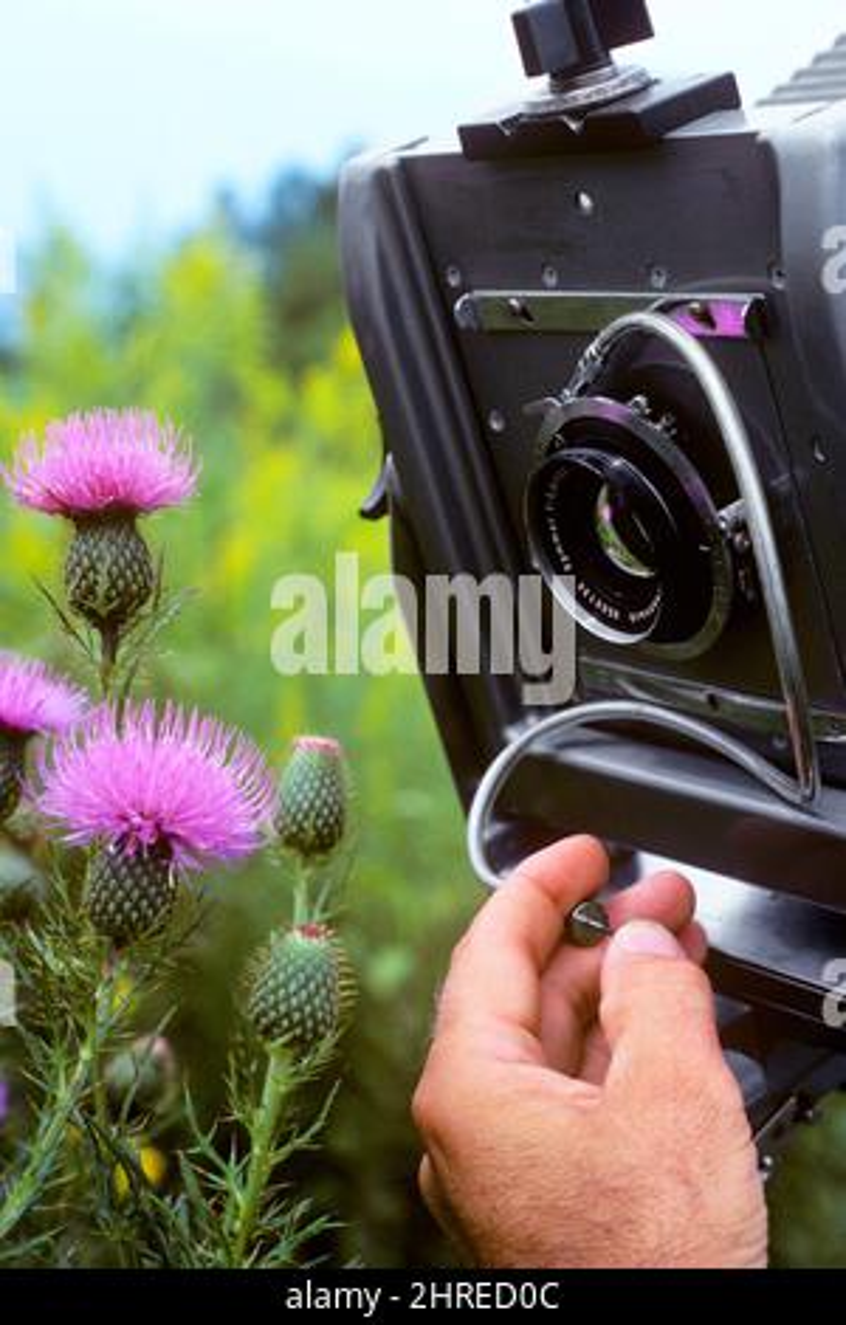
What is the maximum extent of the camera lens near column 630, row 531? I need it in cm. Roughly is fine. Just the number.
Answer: 7
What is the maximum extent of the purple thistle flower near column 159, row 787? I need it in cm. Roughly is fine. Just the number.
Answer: 5
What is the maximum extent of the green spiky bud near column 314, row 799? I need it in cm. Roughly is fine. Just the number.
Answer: 3
